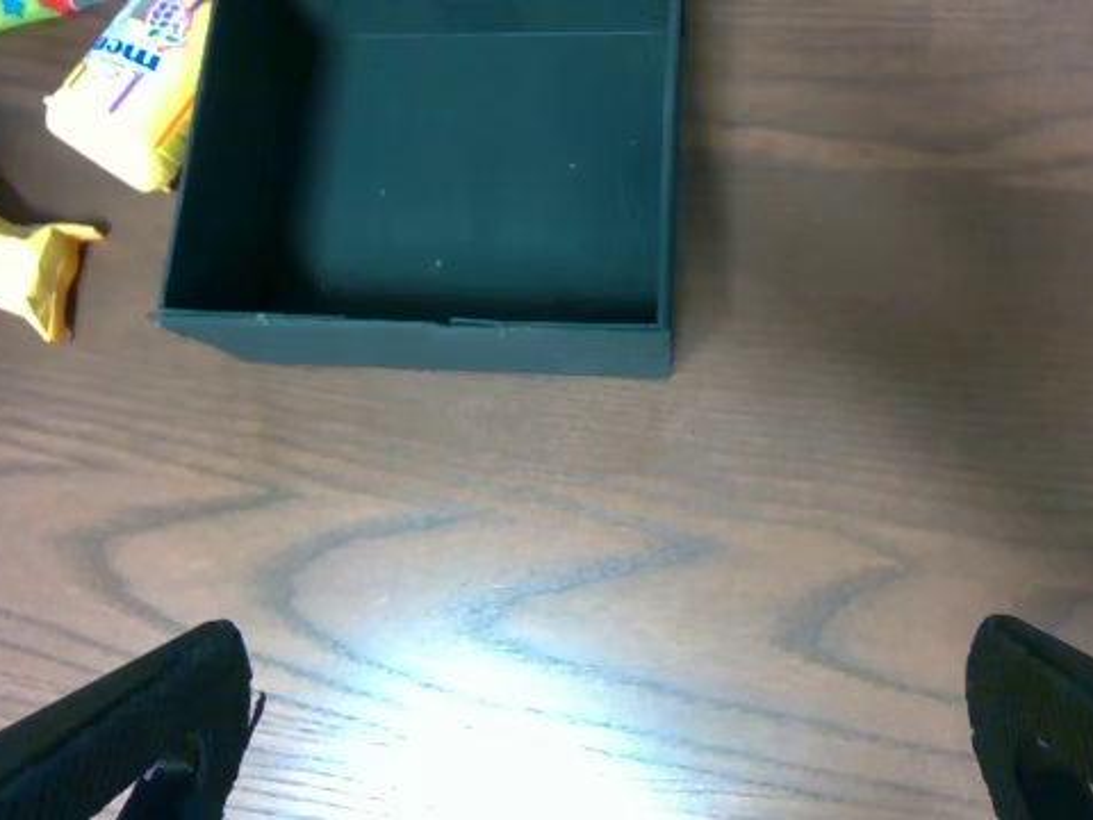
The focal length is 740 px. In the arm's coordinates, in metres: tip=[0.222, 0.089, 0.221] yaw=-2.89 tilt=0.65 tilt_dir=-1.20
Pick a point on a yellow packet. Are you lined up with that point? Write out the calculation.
Yellow packet: at (7, 263)
Going straight down, the gripper lands at: (649, 599)
Gap right in the image ≈ -0.300 m
Gap up in the image ≈ 0.154 m
Image right, in the arm's axes = (cos(yaw), sin(yaw)) = (cos(-2.89), sin(-2.89)) = (-0.969, -0.249)
Image up, in the arm's axes = (-sin(yaw), cos(yaw)) = (0.249, -0.969)
Move = gap right × image right + gap up × image up = -0.300 × (-0.969, -0.249) + 0.154 × (0.249, -0.969) = (0.329, -0.075) m
Target = tip + move = (0.222, 0.089) + (0.329, -0.075) = (0.551, 0.014) m
Length of the move = √(0.329² + (-0.075)²) = 0.337 m
Lined up (within 0.02 m)? 0.337 ≥ 0.02, so no
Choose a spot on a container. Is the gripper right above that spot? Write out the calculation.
Container: at (424, 228)
Going straight down, the gripper lands at: (649, 599)
Gap right in the image ≈ -0.108 m
Gap up in the image ≈ 0.175 m
Image right, in the arm's axes = (cos(yaw), sin(yaw)) = (cos(-2.89), sin(-2.89)) = (-0.969, -0.249)
Image up, in the arm's axes = (-sin(yaw), cos(yaw)) = (0.249, -0.969)
Move = gap right × image right + gap up × image up = -0.108 × (-0.969, -0.249) + 0.175 × (0.249, -0.969) = (0.148, -0.143) m
Target = tip + move = (0.222, 0.089) + (0.148, -0.143) = (0.370, -0.054) m
Length of the move = √(0.148² + (-0.143)²) = 0.206 m
Lined up (within 0.02 m)? 0.206 ≥ 0.02, so no
